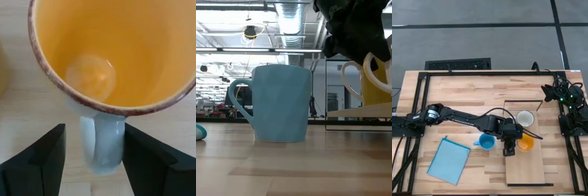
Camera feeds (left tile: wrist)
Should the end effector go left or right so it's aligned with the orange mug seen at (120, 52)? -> Right.
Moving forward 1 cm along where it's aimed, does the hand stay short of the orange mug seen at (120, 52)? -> Yes.
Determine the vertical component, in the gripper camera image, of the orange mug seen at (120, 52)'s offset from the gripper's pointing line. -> Up by 4.5 cm.
